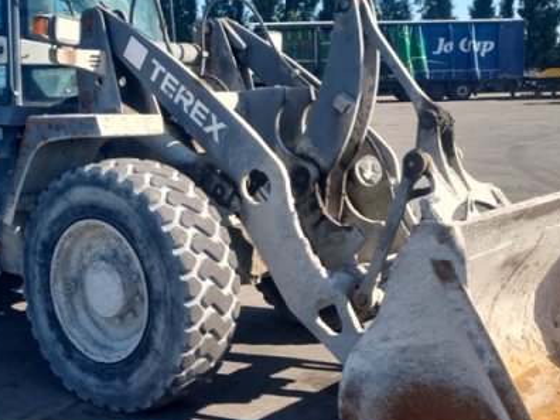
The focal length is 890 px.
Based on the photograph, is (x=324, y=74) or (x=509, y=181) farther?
(x=509, y=181)

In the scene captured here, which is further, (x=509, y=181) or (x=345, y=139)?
(x=509, y=181)

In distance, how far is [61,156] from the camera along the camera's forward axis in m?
5.02

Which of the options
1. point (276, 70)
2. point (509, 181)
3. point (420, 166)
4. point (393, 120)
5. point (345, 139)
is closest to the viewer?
point (420, 166)

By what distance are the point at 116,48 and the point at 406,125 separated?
57.4ft

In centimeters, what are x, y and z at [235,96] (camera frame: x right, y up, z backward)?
(-26, 65, -512)

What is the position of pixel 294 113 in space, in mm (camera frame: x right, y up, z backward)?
(85, 558, -5161)

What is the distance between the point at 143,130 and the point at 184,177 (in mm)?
387

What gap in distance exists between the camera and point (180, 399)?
449 centimetres

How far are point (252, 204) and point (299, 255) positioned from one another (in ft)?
1.19

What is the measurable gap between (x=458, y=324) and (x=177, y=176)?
5.81ft

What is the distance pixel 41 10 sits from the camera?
536 cm

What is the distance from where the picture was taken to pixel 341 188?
5.07 meters

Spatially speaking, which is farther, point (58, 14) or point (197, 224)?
point (58, 14)

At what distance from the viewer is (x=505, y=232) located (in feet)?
12.8

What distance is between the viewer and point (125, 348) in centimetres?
449

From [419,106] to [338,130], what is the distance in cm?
44

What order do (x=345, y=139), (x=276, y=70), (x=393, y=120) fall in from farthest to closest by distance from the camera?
(x=393, y=120), (x=276, y=70), (x=345, y=139)

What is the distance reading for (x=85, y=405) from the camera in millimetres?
4623

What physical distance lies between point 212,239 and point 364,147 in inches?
56.5

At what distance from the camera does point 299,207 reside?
4.91 metres

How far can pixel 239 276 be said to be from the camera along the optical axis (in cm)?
464

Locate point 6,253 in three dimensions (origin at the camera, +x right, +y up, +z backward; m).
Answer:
(-1.61, -0.26, -5.17)
